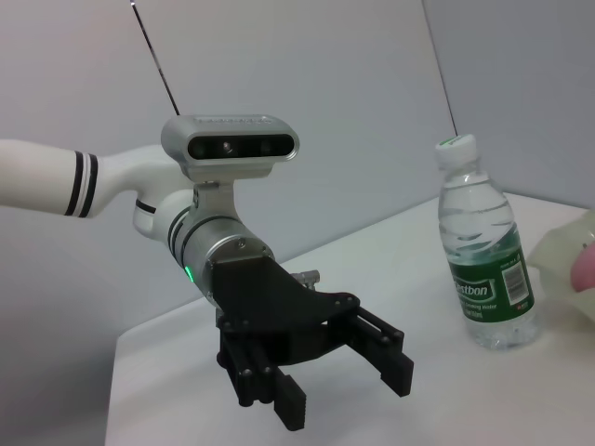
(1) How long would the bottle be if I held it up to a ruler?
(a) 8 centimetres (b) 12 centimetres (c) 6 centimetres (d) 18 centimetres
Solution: d
